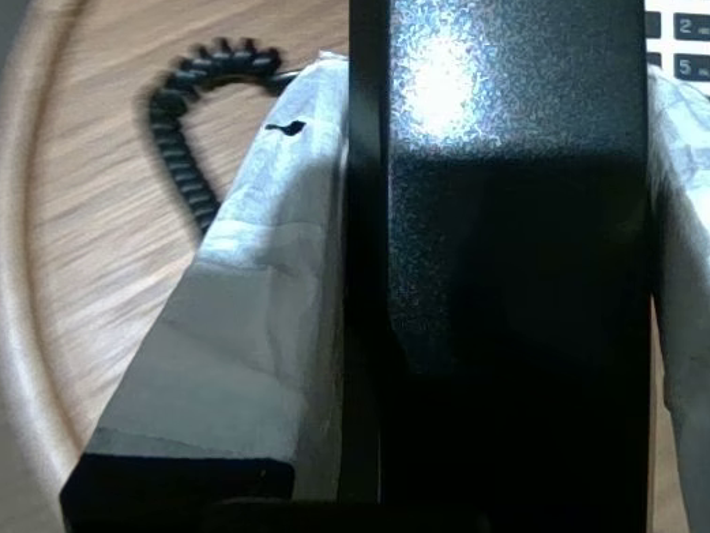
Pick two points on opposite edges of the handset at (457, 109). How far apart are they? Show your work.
Physical size ≈ 3.2 cm
Opposite edges: (351, 114), (646, 101)
Apparent size = √((646 − 351)² + (114 − 101)²) = 295 px
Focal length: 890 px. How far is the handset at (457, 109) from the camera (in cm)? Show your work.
Depth = focal length × physical size ÷ apparent size = 890 × 3.2 ÷ 295 = 9.7 cm
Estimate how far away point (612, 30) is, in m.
0.096
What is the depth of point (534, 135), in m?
0.093
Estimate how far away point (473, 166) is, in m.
0.092
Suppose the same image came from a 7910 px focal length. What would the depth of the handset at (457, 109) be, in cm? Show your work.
Depth = focal length × physical size ÷ apparent size = 7910 × 3.2 ÷ 295 = 85.8 cm
